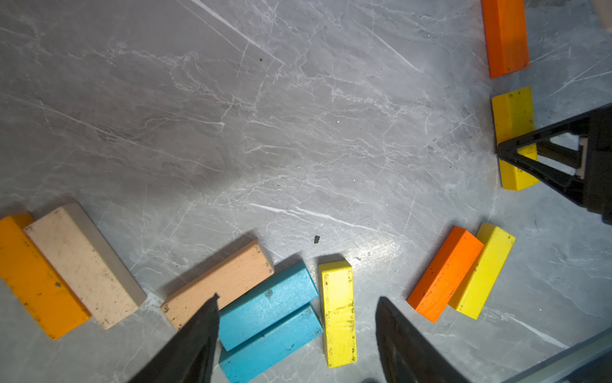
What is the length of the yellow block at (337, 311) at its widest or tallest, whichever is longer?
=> Roughly 9 centimeters.
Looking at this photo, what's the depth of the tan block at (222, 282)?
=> Roughly 17 centimeters.
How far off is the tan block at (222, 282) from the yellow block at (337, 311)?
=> Roughly 11 centimeters.
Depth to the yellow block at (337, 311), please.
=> Roughly 20 centimeters.
